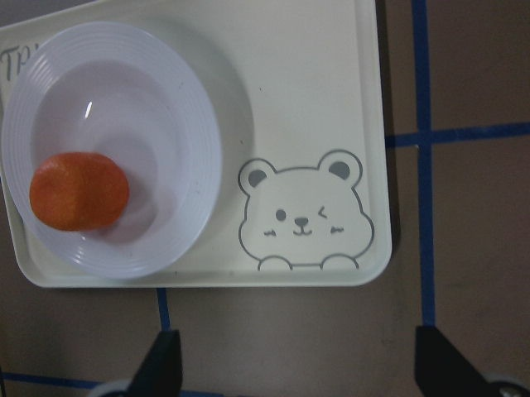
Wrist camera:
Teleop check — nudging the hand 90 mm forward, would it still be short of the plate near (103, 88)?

yes

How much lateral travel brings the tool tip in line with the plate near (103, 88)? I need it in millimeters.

left 158

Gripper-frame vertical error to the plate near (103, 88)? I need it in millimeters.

up 135

